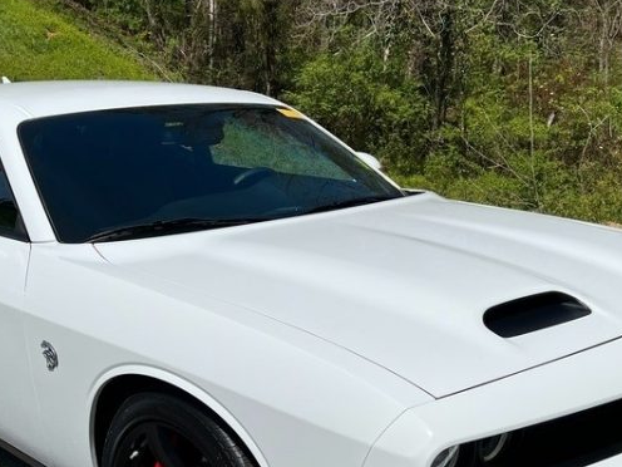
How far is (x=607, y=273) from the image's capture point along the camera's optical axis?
2595 millimetres

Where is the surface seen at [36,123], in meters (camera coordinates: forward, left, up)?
(3.22, 0.99, 0.39)

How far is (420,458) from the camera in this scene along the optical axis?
1728 millimetres

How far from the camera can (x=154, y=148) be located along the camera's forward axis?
10.7 feet

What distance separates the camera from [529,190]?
1234 centimetres

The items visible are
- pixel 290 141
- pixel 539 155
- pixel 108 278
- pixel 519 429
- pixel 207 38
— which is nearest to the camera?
pixel 519 429

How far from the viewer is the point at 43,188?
2.94 meters

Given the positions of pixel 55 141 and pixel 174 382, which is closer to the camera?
pixel 174 382

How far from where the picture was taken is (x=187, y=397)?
7.29ft

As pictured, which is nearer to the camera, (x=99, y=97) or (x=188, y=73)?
(x=99, y=97)

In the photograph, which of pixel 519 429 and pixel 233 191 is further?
pixel 233 191

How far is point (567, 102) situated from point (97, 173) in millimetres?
11369

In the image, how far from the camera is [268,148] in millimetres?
3710

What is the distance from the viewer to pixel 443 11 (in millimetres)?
15194

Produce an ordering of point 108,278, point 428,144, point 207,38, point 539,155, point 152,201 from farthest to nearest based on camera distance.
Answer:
point 207,38
point 428,144
point 539,155
point 152,201
point 108,278

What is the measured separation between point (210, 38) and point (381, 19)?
420cm

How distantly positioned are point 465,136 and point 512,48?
2.01 m

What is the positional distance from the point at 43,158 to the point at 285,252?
99 centimetres

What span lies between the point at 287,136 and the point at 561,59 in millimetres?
13517

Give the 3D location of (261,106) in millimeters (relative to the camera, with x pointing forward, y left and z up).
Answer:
(3986, 220, 558)

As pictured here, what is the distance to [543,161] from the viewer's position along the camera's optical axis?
12.7 m

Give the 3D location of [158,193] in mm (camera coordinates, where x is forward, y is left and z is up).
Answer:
(3050, 522, 133)

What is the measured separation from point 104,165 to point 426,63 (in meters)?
13.2
